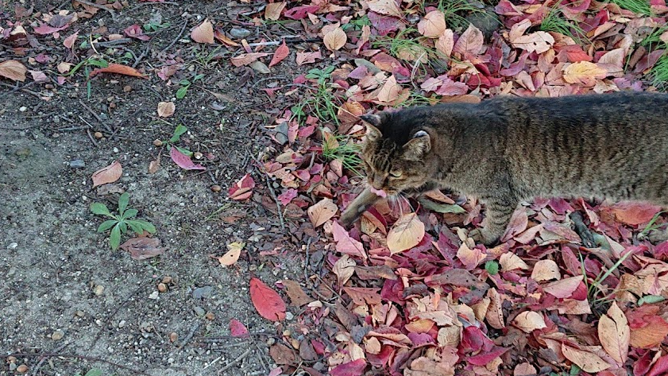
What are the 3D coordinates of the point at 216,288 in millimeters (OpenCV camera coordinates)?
(-535, 455, 3272)

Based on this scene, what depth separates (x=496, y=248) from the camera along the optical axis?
3575 mm

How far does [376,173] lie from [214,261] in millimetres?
895

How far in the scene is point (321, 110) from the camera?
4085 mm

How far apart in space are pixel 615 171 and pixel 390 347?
1.43m

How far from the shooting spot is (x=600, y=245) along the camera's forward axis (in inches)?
143

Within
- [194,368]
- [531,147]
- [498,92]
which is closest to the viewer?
[194,368]

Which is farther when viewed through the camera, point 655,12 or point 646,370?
point 655,12

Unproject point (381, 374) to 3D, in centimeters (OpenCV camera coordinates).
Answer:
(20, 79, 302)

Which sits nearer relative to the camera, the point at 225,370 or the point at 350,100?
the point at 225,370

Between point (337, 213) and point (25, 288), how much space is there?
4.84 feet

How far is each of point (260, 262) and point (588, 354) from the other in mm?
1527

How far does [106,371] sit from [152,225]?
75 centimetres

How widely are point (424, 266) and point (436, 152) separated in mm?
573

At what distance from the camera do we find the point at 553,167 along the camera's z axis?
3570mm

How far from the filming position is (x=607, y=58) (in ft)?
14.4

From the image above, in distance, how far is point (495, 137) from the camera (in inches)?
141

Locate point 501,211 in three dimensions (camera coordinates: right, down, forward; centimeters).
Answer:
(85, 12, 361)

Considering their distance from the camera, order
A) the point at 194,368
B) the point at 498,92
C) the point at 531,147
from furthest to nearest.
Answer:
the point at 498,92, the point at 531,147, the point at 194,368

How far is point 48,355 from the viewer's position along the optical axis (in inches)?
116

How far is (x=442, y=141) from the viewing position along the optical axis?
3.55 metres

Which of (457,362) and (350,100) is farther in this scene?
(350,100)

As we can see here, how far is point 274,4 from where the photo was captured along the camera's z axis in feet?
15.0
